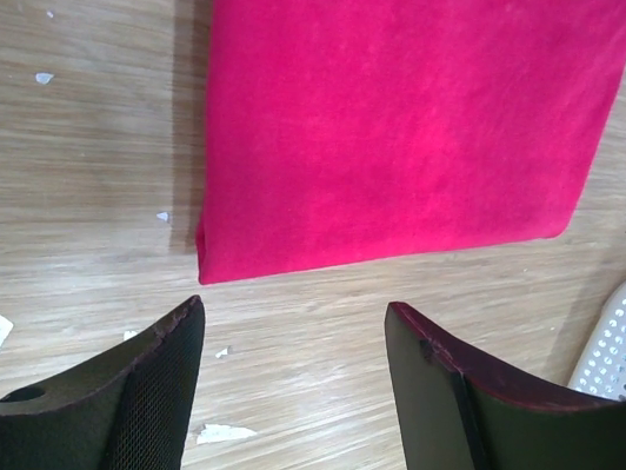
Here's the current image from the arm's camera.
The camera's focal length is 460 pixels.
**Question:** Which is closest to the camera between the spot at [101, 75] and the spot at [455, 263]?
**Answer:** the spot at [101, 75]

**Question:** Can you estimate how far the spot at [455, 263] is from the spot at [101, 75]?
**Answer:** 221 millimeters

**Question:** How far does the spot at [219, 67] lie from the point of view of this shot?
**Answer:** 153 millimeters

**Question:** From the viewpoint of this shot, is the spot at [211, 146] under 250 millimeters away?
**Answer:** yes

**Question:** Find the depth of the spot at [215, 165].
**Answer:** 164 millimeters

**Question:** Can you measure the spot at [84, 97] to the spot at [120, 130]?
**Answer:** 15 millimeters

